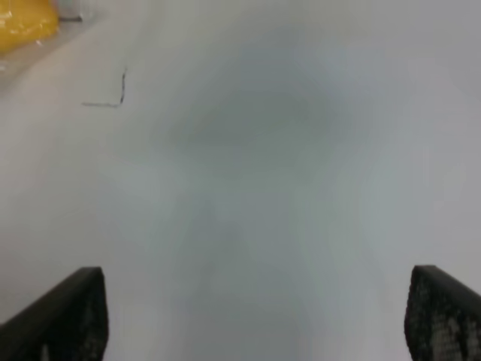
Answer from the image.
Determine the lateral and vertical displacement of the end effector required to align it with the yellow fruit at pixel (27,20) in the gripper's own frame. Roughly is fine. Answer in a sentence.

Lining the jaws up with the yellow fruit at pixel (27,20) requires a translation of 19cm to the left and 5cm up.

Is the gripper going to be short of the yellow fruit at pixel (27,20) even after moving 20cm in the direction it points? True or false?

true

